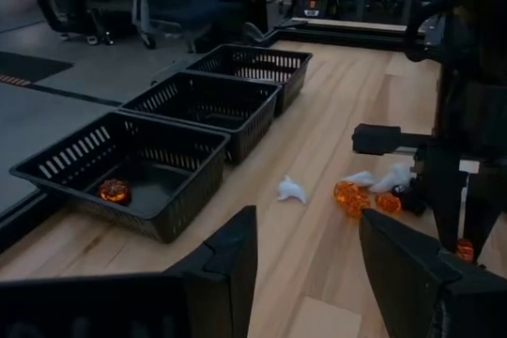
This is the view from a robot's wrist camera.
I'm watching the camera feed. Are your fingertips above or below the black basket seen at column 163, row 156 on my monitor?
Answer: below
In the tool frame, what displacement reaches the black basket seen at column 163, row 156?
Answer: left: 155 mm, down: 42 mm, forward: 220 mm
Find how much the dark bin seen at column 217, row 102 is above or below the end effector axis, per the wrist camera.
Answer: up: 3 mm
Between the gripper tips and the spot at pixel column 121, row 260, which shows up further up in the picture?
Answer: the gripper tips
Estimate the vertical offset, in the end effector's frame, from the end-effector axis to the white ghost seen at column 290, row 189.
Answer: down: 59 mm
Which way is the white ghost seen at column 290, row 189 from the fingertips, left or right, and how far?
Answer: left: 16 mm
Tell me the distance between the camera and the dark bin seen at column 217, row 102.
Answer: 410 mm
